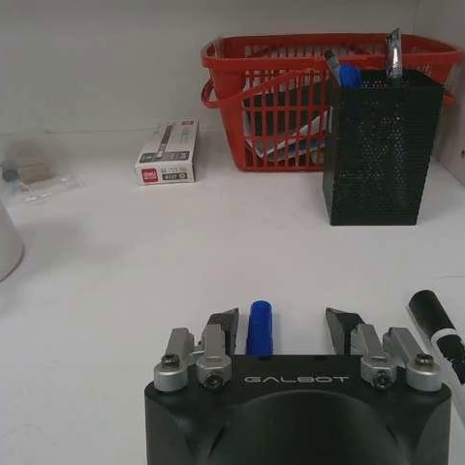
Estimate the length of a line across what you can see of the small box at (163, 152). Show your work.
Real span ≈ 6.0 cm
Opposite edges: (139, 152), (196, 152)
Span in the image = 196 − 139 = 57 px
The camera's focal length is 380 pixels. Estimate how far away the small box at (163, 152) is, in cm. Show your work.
Depth = focal length × real span ÷ span in the image = 380 × 6.0 ÷ 57 = 40.0 cm
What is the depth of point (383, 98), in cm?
25.4
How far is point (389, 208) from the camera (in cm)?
30.3
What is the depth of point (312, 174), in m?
0.40
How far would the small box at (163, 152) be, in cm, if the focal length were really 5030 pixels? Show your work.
Depth = focal length × real span ÷ span in the image = 5030 × 6.0 ÷ 57 = 529.5 cm
